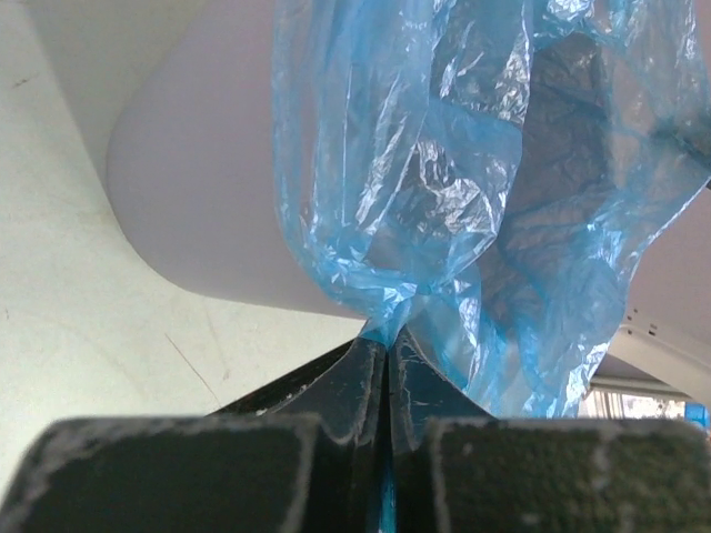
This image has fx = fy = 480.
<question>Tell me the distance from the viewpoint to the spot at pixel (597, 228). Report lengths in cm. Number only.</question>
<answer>16.8</answer>
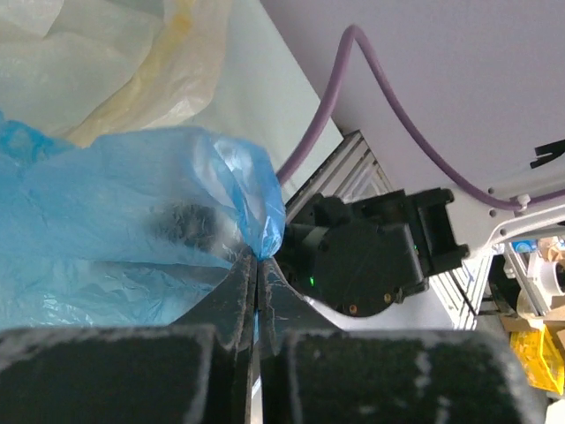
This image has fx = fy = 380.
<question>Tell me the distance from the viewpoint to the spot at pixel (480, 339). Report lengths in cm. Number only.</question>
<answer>3.5</answer>
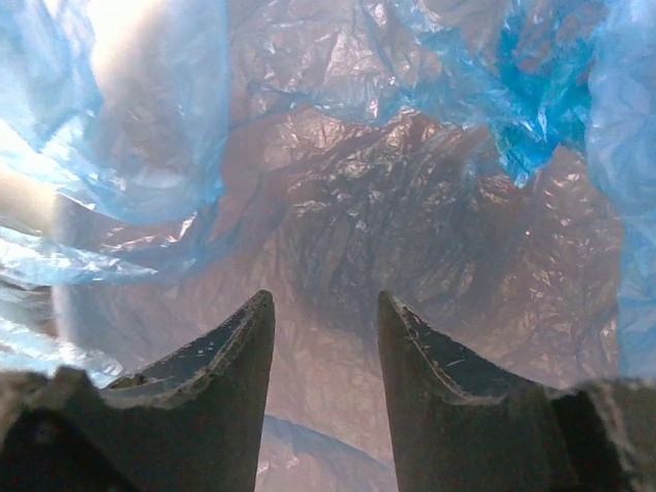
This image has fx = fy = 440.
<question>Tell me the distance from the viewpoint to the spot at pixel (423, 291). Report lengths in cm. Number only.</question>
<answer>18.0</answer>
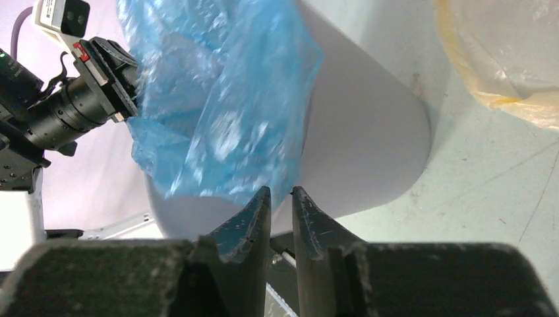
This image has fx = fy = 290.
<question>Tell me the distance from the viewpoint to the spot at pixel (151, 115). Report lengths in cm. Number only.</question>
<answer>18.0</answer>
